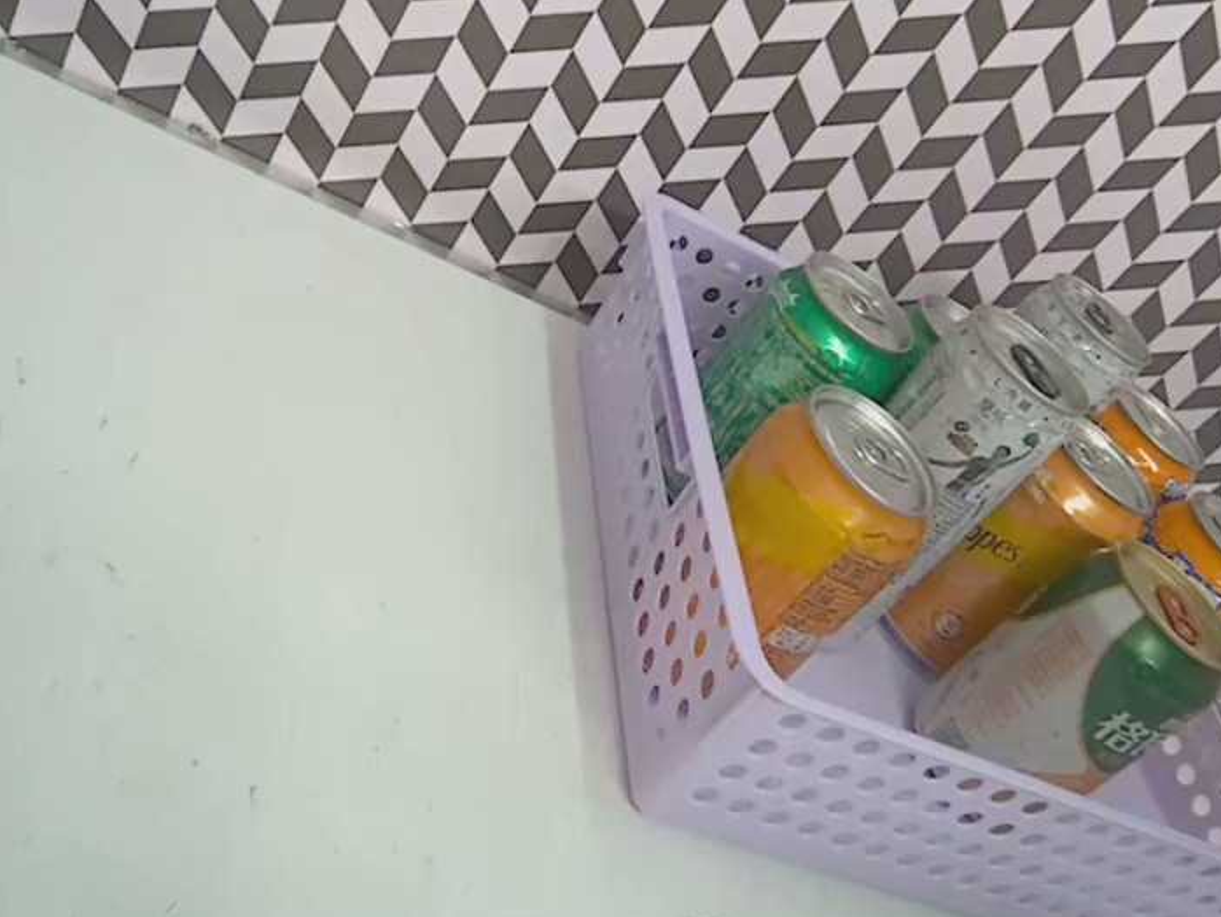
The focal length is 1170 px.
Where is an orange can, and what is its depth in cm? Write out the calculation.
Location: (1081, 504)
Edge pixels: (922, 662), (1127, 457)
Span in pixels = sqrt((1127 - 922)^2 + (662 - 457)^2) = 290 px
Real span ≈ 12.1 cm
Distance from the camera = focal length * real span / span in pixels = 1170 * 12.1 / 290 = 48.8 cm
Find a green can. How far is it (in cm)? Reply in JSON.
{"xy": [1094, 672], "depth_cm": 42.9}
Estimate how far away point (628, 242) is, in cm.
60.3
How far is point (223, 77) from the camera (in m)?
0.54
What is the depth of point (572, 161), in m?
0.57
